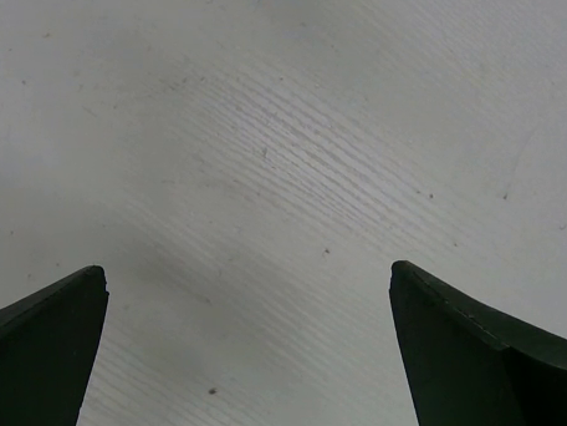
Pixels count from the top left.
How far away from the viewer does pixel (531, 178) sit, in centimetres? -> I'd say 26 cm.
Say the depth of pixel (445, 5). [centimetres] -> Estimated at 25 cm.
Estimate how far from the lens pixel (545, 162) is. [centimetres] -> I'd say 26 cm.
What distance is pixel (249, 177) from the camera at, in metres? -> 0.24 m from the camera.
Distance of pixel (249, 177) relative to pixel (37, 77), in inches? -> It's about 4 in.
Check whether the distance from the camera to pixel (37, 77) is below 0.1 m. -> Nope
